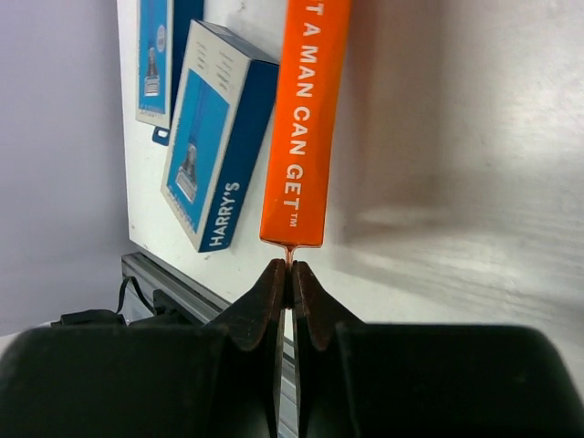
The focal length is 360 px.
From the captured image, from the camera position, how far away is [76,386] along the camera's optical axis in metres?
0.031

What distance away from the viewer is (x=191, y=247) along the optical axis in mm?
454

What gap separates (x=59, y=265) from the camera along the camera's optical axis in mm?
645

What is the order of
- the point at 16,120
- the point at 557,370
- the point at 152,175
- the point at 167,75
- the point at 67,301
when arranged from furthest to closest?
1. the point at 67,301
2. the point at 16,120
3. the point at 152,175
4. the point at 167,75
5. the point at 557,370

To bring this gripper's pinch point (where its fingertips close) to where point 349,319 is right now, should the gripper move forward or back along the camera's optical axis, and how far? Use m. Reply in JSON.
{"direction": "back", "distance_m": 0.065}

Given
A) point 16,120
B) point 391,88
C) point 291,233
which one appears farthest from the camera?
point 16,120

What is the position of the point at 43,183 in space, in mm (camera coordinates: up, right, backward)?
(59, -426, -613)

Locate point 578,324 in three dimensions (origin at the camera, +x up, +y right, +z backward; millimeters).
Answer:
(-45, 121, -149)

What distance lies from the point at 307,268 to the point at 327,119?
0.057 metres

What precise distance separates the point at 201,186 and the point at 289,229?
0.728 feet

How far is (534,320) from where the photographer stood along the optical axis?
0.531 ft

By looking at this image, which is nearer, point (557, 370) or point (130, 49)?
point (557, 370)

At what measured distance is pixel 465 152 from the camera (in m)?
0.179

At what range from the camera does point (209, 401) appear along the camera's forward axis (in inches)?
1.52

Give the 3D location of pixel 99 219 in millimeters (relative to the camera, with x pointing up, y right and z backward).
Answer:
(-3, -362, -679)

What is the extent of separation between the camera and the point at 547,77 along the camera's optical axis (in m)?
0.150

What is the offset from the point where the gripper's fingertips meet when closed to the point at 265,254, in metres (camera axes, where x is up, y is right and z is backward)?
(-0.014, -0.019, -0.175)

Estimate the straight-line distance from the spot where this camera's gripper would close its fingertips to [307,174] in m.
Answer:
0.039

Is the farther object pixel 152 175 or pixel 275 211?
pixel 152 175

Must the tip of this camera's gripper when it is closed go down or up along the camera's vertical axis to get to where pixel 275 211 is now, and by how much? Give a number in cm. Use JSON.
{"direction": "up", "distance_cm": 2.1}

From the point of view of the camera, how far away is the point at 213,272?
41.1cm

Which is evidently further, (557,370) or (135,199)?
(135,199)

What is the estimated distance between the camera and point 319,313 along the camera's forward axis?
3.45 inches

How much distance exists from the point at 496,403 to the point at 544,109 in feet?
0.540

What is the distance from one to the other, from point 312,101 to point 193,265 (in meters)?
0.356

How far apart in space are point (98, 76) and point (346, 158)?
60.0 centimetres

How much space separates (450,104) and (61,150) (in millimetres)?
657
